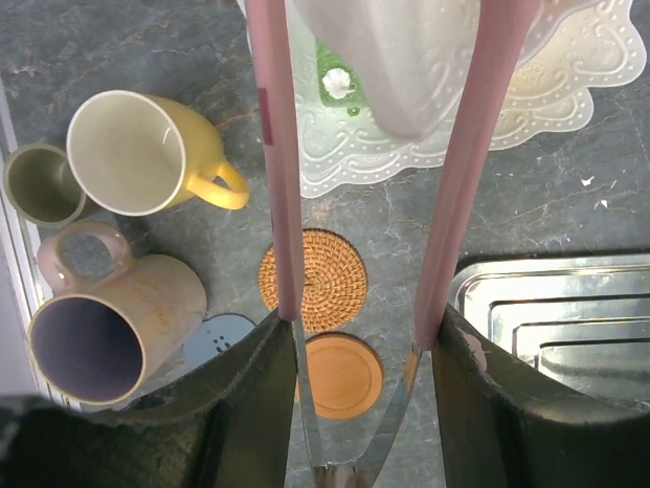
Is the beige-lilac mug @ [137, 311] closer to the image's left edge than to its right edge?
(a) no (b) yes
Answer: (b)
Swinging the camera right or left: which one points it more at the beige-lilac mug @ [137, 311]?
(a) right (b) left
Answer: (b)
